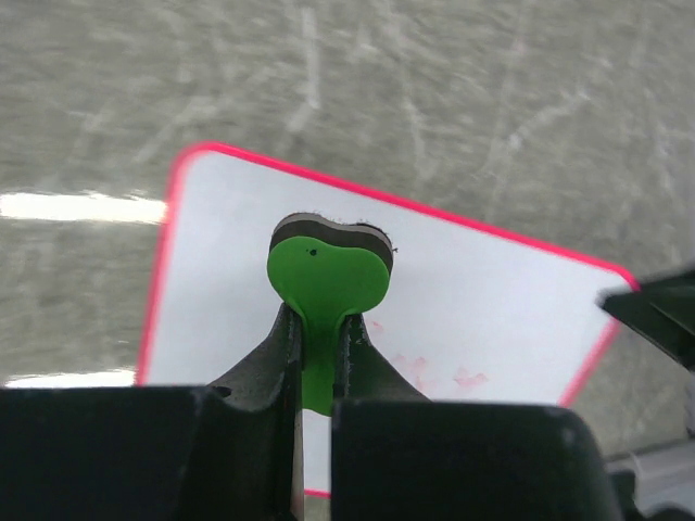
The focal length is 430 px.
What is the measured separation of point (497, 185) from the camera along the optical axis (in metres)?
0.520

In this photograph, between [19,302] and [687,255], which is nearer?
[19,302]

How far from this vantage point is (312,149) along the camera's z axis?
0.431 meters

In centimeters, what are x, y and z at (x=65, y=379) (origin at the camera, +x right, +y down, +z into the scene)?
(-23.7, 9.8, 35.6)

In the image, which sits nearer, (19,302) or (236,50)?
(19,302)

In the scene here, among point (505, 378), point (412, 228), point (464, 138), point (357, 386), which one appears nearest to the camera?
point (357, 386)

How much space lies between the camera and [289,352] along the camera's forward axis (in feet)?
0.334

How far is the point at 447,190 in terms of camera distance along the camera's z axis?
493mm

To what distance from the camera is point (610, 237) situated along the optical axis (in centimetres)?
59.9

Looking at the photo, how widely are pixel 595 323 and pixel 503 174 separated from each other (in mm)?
237

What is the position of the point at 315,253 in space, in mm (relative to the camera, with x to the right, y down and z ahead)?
(-8, -3, 118)

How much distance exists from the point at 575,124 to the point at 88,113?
570 mm

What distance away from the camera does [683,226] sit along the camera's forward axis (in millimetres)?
662

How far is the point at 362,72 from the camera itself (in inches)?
17.67

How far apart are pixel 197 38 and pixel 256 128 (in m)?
0.095

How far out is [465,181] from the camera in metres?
0.501

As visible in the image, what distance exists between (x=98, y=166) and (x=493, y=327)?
1.164 feet

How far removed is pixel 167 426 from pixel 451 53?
1.775 feet

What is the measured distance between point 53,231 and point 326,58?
0.301m

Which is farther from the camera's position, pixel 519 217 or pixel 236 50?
pixel 519 217

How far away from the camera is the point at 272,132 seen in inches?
16.35

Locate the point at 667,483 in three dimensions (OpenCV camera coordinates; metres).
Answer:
(0.504, 0.346, 0.660)

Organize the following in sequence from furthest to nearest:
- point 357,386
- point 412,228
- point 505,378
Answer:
point 505,378 > point 412,228 > point 357,386
